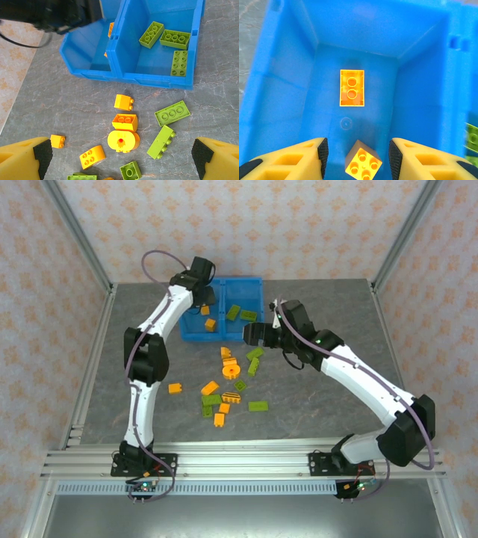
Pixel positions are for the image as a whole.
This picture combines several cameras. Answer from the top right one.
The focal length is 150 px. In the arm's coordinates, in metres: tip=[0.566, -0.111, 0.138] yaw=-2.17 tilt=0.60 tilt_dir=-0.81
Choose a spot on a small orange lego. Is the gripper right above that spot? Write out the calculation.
Small orange lego: pixel (363, 164)
Where the gripper would land: (347, 126)
Gap right in the image ≈ 0.015 m
Gap up in the image ≈ -0.039 m
Image right, in the arm's axes = (cos(yaw), sin(yaw)) = (cos(-2.17), sin(-2.17)) = (-0.564, -0.826)
Image up, in the arm's axes = (-sin(yaw), cos(yaw)) = (0.826, -0.564)
Move = gap right × image right + gap up × image up = 0.015 × (-0.564, -0.826) + (-0.039) × (0.826, -0.564) = (-0.041, 0.010) m
Target = tip + move = (0.566, -0.111) + (-0.041, 0.010) = (0.525, -0.101) m
Length of the move = √((-0.041)² + 0.010²) = 0.042 m
Lined up (within 0.02 m)? 0.042 ≥ 0.02, so no
